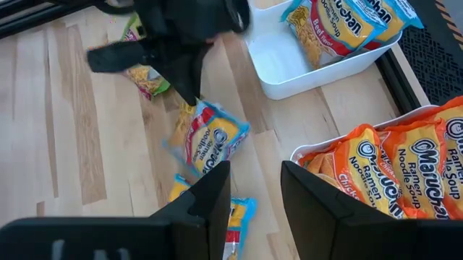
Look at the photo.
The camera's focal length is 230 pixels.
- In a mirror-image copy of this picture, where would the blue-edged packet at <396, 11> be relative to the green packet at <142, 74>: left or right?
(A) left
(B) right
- A
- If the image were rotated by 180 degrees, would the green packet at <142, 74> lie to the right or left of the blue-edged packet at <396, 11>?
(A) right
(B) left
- A
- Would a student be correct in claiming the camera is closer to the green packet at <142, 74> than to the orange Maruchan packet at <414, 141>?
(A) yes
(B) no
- B
